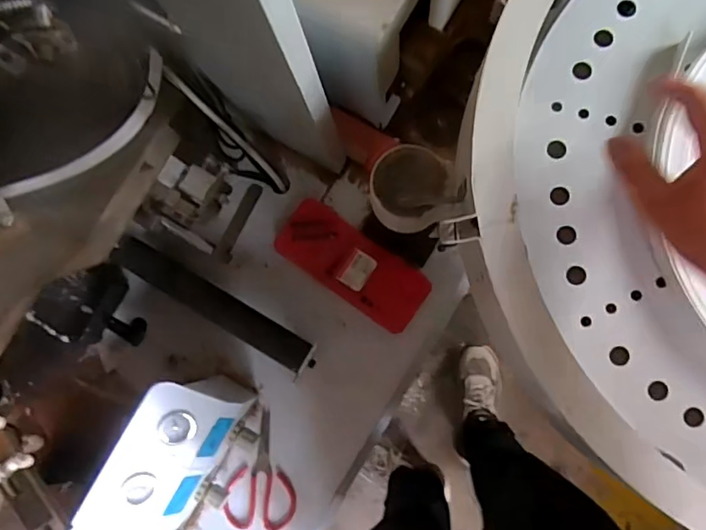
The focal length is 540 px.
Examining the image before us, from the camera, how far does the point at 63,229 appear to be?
551 millimetres

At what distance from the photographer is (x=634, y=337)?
18.93 inches

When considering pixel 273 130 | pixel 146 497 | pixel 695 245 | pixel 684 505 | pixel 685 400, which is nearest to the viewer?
pixel 695 245

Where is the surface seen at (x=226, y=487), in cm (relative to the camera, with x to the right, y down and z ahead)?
(-19.1, 33.5, 81.6)

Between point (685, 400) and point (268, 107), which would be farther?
point (268, 107)

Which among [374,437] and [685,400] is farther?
[374,437]

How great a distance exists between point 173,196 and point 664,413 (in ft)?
1.80

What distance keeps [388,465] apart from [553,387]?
906mm

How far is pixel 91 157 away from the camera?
545mm

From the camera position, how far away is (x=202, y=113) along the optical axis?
71.9 cm

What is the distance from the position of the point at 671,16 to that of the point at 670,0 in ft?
0.05

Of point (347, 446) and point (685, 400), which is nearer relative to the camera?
point (685, 400)

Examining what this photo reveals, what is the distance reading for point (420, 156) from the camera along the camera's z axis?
0.53 meters

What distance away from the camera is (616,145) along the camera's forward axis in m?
0.41

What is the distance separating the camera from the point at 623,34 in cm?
50.1

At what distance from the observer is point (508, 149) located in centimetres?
44.1

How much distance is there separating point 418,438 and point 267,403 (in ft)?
2.11

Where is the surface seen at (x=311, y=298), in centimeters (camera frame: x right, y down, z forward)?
(-6.3, 5.1, 82.8)

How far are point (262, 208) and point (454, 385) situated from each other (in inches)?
27.85

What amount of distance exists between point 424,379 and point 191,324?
70.1cm

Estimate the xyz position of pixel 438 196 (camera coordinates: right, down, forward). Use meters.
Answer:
(0.085, -0.068, 0.540)

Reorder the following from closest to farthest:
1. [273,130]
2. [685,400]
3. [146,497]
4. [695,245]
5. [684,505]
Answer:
1. [695,245]
2. [684,505]
3. [685,400]
4. [146,497]
5. [273,130]

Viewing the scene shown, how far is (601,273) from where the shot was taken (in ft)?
1.58
